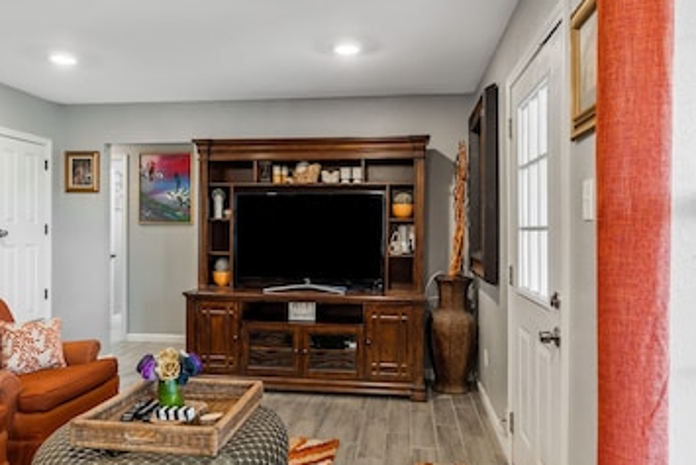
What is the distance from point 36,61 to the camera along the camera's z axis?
12.2 feet

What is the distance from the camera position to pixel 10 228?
4.44 m

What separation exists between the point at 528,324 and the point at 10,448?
8.83ft

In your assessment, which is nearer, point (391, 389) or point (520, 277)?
point (520, 277)

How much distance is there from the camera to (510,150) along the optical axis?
9.61 ft

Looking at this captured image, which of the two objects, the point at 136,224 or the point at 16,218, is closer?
the point at 16,218

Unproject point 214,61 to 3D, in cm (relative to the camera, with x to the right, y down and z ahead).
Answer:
(-96, -122, 372)

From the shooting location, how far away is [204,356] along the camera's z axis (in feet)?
14.3

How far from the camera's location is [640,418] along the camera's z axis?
1044mm

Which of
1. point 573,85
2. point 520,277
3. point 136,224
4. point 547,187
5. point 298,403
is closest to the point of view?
point 573,85

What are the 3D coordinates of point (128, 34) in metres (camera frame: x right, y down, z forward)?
(-1.35, -1.22, 3.19)

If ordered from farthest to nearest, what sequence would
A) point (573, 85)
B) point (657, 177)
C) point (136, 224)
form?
point (136, 224) > point (573, 85) > point (657, 177)

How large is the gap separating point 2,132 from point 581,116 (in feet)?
14.9

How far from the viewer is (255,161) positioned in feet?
15.3

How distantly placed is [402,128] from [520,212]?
84.8 inches

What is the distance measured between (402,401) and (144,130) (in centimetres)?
344

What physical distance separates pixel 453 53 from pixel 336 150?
52.4 inches

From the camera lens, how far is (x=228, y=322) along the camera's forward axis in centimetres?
434

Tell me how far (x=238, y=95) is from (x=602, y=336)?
4131 millimetres

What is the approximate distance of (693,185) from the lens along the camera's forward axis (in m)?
1.19

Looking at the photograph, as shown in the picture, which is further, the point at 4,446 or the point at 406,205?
the point at 406,205

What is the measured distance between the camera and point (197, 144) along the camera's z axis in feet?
15.1

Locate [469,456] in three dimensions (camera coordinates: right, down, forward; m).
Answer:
(0.69, 1.27, 2.99)
